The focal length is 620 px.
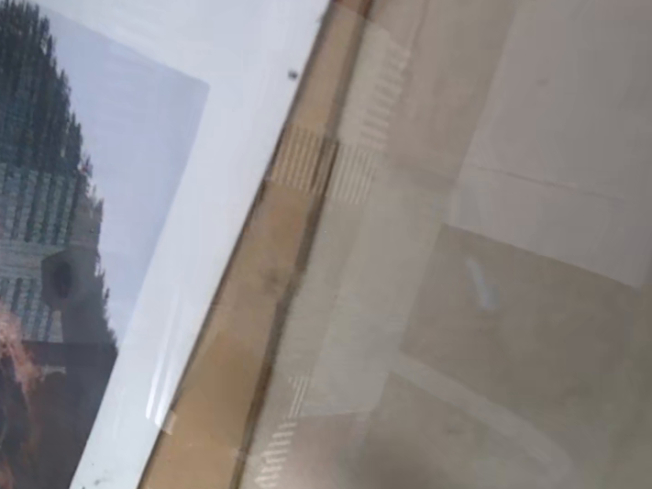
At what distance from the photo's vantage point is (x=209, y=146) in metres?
0.144

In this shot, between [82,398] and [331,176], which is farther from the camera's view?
[82,398]

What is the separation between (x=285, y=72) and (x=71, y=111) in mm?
82

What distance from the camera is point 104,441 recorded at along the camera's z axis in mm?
155

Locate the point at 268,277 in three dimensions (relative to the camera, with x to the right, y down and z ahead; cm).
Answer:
(-1.3, 0.7, 13.1)

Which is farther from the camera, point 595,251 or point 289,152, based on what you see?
point 289,152

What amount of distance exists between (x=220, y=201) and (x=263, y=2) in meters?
0.039

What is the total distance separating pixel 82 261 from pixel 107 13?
6.4 centimetres

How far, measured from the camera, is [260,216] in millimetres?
134

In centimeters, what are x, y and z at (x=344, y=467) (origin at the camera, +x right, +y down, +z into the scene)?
(0.3, 3.9, 11.6)

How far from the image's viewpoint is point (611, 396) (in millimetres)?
95

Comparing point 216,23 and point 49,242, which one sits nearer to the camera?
point 216,23

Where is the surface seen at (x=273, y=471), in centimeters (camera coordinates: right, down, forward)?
(-1.1, 4.4, 12.4)

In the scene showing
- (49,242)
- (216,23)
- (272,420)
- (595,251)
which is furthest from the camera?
(49,242)

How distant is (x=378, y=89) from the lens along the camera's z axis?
123 millimetres

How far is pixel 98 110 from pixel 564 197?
0.403 feet

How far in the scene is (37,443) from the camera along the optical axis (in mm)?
176

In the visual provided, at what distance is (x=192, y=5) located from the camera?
15.2cm

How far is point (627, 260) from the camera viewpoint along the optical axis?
0.097m

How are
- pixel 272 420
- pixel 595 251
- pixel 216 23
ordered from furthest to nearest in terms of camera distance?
pixel 216 23
pixel 272 420
pixel 595 251

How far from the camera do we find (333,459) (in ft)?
0.384

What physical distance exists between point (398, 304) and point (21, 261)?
0.137 m

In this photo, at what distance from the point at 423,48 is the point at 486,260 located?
1.45 inches
